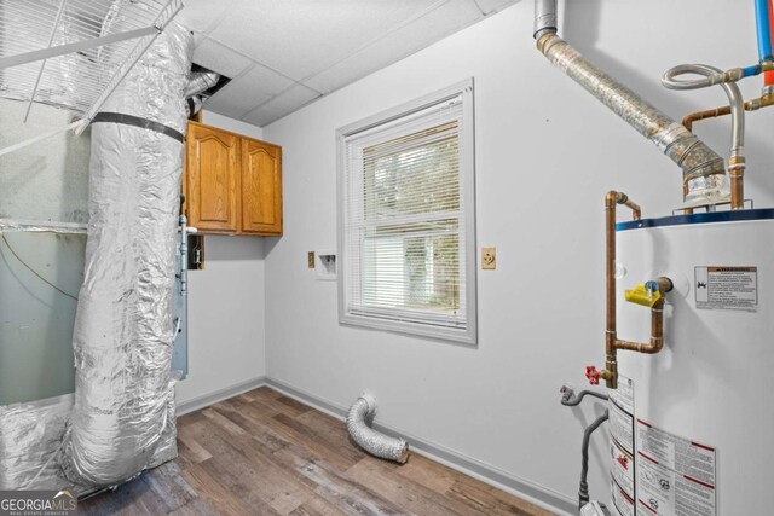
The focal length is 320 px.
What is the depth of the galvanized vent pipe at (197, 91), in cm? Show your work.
Edges: (214, 72), (188, 113)
True span: about 34.9 cm
Span in the image = sqrt((214 - 188)^2 + (113 - 72)^2) = 49 px
Distance from the camera = focal length * true span / span in the image = 320 * 34.9 / 49 = 227.9 cm
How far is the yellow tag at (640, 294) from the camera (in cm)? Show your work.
Edges: (624, 294), (661, 294)
True span: about 9.8 cm
Span in the image = 661 - 624 = 37 px
Distance from the camera = focal length * true span / span in the image = 320 * 9.8 / 37 = 84.8 cm
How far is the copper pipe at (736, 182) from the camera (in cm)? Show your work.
Edges: (736, 155), (736, 208)
True span: about 15.2 cm
Span in the image = 208 - 155 = 53 px
Distance from the camera = focal length * true span / span in the image = 320 * 15.2 / 53 = 91.8 cm
